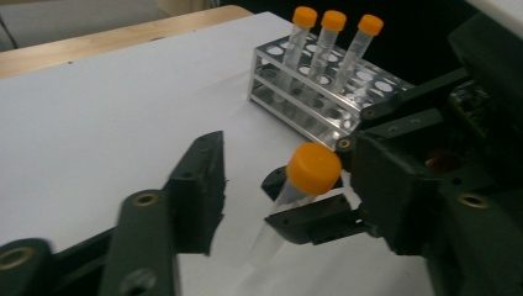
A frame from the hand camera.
The width across the orange cap at (312, 170) works out to 0.020 m.
The orange cap at (312, 170) is at a depth of 0.104 m.
